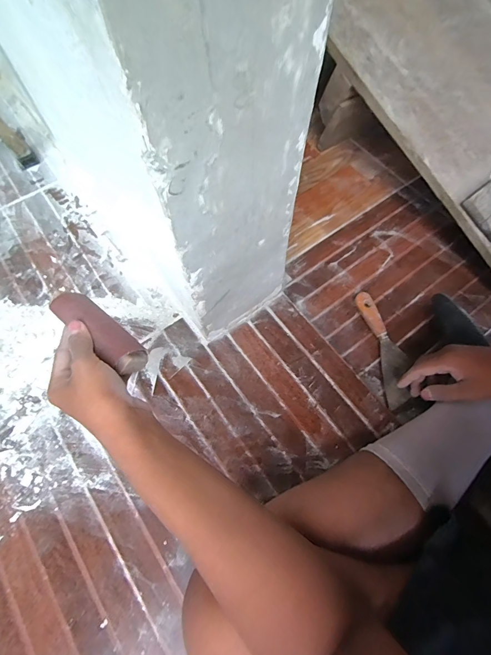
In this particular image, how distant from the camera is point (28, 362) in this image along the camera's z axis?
1.613 ft

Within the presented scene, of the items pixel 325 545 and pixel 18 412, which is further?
pixel 18 412

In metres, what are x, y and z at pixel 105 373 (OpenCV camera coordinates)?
(-0.129, 0.042, 0.294)

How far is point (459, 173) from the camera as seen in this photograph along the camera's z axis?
0.56 metres

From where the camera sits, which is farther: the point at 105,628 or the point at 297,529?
the point at 105,628

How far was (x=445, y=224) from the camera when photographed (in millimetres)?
637

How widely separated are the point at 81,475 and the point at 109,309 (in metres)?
0.25

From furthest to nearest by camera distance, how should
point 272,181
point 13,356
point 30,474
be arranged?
point 13,356, point 30,474, point 272,181

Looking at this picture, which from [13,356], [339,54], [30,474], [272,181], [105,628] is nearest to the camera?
[272,181]

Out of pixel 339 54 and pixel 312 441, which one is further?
pixel 339 54

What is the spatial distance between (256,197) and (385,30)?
55.4 centimetres

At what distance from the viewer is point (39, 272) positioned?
55.7 cm

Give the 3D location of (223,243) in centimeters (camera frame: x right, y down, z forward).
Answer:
(-2.3, -8.7, 32.7)

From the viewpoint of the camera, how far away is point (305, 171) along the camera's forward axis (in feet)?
2.27

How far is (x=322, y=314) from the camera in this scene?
561 mm

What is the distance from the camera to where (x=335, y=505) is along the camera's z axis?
343mm

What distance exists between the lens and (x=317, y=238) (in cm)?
63.6

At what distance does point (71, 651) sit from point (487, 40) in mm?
1183

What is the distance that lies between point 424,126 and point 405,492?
1.942ft

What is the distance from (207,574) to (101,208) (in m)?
0.61

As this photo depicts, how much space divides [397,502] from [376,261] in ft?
1.40

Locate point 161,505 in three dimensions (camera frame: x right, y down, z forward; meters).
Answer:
(-0.068, 0.143, 0.256)

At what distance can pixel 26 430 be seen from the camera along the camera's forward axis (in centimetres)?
45.8
